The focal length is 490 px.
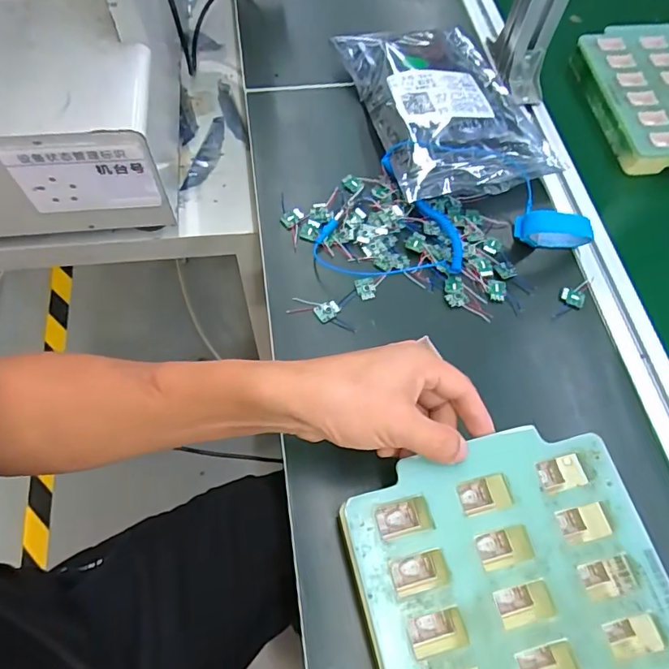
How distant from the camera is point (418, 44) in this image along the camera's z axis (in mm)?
575

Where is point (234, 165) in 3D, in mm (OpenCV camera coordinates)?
(-126, -212, 613)

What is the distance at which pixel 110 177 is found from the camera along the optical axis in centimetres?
46.2

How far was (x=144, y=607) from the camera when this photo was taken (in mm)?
454

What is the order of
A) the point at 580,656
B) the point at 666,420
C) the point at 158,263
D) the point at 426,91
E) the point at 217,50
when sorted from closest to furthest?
1. the point at 580,656
2. the point at 666,420
3. the point at 426,91
4. the point at 217,50
5. the point at 158,263

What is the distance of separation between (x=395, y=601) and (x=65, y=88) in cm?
49.0

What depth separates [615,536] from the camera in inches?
12.00

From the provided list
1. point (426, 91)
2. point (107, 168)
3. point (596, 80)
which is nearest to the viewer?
point (107, 168)

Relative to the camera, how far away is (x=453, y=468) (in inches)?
12.44

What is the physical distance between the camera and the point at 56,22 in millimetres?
495

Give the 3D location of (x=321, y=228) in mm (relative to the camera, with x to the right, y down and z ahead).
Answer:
(-13, -101, 465)

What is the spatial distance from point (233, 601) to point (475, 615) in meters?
0.280

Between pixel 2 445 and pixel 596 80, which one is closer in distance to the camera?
pixel 2 445

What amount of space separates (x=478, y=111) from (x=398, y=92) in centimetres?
8.5

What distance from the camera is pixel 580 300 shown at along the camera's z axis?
0.445 meters

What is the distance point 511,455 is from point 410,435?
0.251ft

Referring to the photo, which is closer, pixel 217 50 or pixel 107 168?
pixel 107 168

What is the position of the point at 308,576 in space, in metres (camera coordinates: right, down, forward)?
(-0.019, 0.173, 0.350)

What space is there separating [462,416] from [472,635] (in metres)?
0.127

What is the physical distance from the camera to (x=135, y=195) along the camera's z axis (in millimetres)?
486

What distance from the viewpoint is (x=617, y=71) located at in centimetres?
57.6

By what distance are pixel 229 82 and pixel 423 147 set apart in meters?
0.358

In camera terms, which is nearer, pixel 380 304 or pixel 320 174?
pixel 380 304
